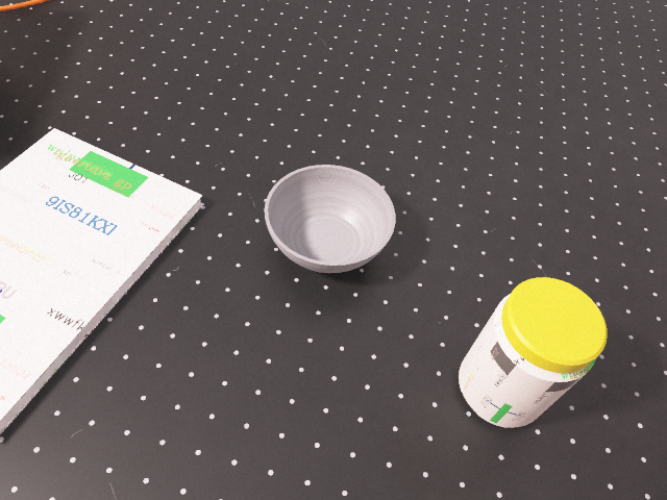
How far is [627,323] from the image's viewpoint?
471mm

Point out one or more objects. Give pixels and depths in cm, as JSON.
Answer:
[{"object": "bowl", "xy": [329, 218], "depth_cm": 50.6}, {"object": "jar", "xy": [532, 351], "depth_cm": 32.4}]

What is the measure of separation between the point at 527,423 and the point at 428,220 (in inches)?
7.99

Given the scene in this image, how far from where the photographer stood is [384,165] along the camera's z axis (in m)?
0.560

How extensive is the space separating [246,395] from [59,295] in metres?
0.165

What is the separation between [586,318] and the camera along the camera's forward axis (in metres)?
0.339

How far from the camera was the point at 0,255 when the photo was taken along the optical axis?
441 mm

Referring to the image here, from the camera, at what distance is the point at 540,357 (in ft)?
1.061

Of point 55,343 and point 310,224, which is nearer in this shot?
point 55,343

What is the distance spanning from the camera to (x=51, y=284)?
0.430m

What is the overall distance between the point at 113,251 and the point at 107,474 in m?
0.175

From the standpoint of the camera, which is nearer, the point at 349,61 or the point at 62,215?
the point at 62,215

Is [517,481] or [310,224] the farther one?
[310,224]

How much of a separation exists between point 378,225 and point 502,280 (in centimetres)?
12.0

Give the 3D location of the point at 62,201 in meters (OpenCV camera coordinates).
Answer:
(-0.237, -0.042, 0.479)

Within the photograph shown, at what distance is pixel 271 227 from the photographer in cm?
44.5

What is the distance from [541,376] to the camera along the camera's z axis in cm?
33.4

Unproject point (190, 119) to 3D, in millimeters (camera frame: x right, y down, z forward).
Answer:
(-150, -137, 575)
